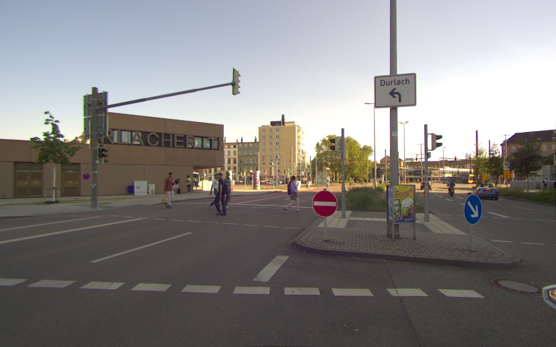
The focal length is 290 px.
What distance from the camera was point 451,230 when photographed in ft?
27.8

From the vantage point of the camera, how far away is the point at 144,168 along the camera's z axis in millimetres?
28247

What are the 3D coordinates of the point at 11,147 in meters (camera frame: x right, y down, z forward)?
(-21.51, -2.13, 22.79)

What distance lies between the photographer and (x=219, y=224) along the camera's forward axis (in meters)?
9.08

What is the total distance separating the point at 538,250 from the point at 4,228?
13.6 metres

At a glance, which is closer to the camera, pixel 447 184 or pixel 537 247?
pixel 537 247

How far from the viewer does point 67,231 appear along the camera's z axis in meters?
7.66

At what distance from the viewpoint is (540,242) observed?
22.9 ft

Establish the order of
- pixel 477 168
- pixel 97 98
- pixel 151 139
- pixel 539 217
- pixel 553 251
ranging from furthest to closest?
pixel 477 168 → pixel 151 139 → pixel 97 98 → pixel 539 217 → pixel 553 251

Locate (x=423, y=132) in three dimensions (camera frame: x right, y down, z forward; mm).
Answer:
(5346, -1534, 10619)

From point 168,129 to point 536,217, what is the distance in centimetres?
2914

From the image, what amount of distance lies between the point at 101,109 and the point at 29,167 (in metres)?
14.2

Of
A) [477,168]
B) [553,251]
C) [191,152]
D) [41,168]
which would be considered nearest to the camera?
[553,251]

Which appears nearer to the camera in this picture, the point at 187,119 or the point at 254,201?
the point at 254,201

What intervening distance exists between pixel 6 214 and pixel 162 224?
297 inches

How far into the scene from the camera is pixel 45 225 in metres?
8.57

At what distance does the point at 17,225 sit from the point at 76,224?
1660mm

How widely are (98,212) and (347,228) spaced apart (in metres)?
11.0

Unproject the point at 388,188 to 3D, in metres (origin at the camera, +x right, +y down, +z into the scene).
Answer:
(2.66, 0.30, 6.99)

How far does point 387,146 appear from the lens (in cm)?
708

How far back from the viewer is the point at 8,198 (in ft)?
70.2

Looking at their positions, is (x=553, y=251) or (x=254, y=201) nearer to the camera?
(x=553, y=251)

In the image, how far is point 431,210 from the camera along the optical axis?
1332cm
